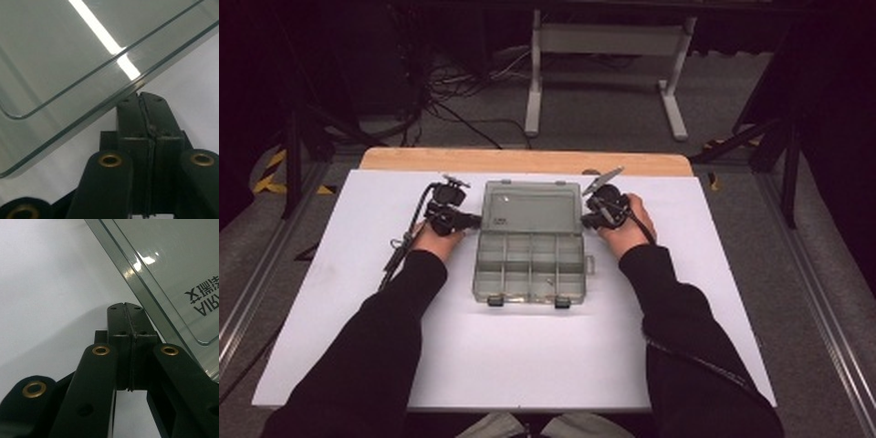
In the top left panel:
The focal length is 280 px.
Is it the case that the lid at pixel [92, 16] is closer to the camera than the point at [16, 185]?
no
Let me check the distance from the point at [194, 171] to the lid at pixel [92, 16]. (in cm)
8.4
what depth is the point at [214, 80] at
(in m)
0.121
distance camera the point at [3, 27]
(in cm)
9.8
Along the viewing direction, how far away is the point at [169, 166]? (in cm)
7.7
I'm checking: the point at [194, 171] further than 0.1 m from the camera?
no
